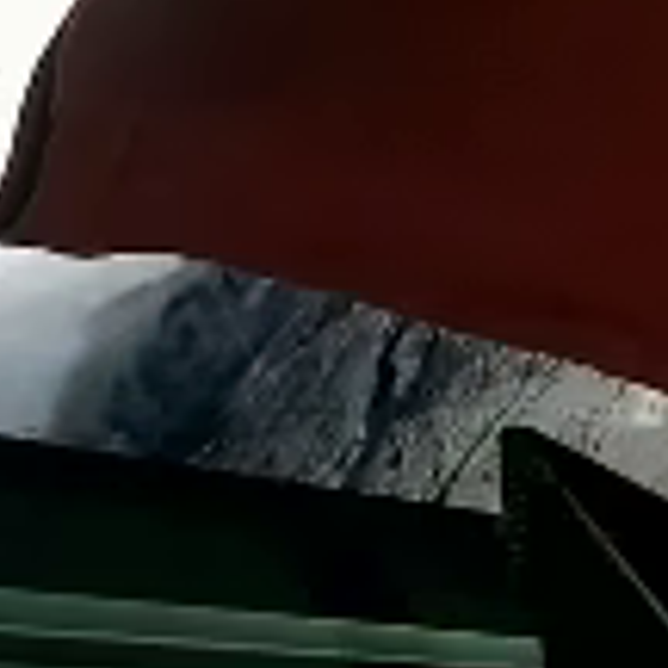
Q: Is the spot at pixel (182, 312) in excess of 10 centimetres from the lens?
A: Yes
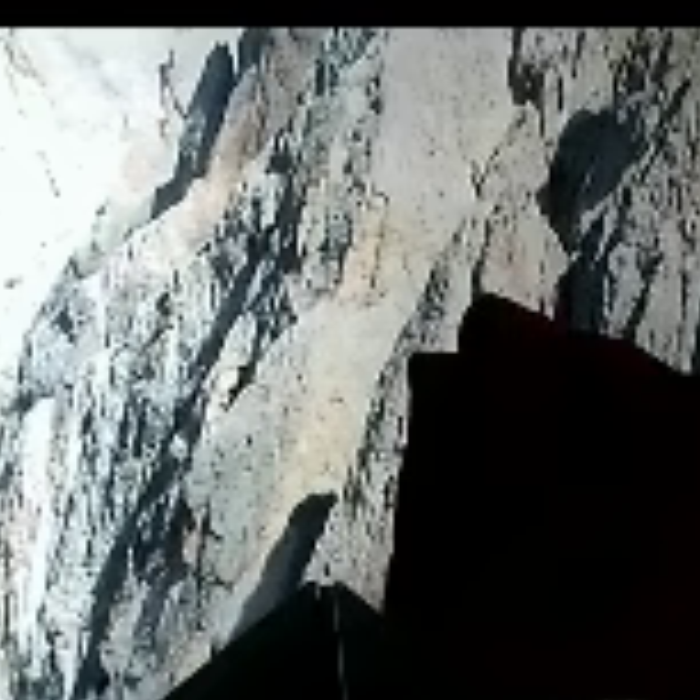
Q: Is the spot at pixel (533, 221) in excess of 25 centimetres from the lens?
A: Yes
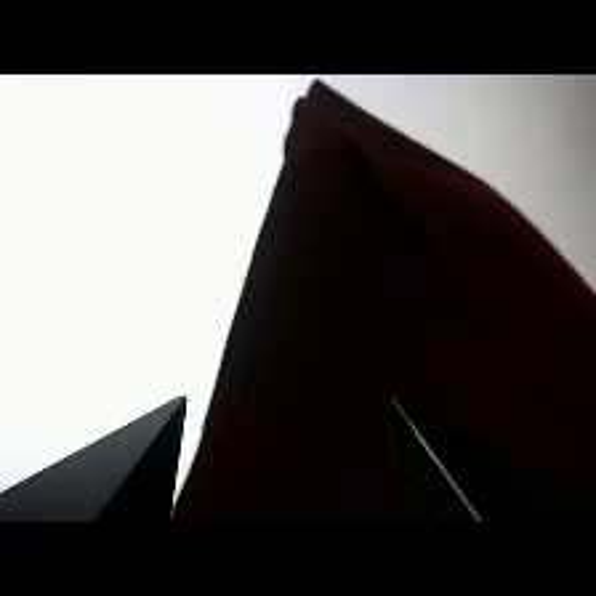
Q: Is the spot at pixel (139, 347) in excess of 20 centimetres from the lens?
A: Yes
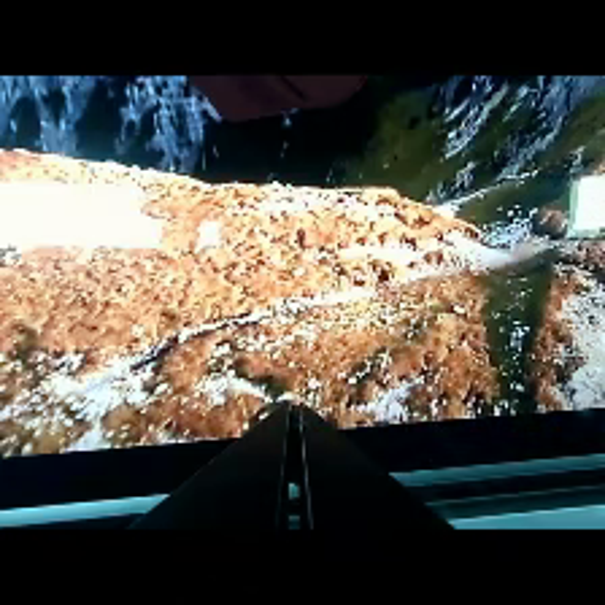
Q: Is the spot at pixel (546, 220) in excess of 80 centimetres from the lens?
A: No
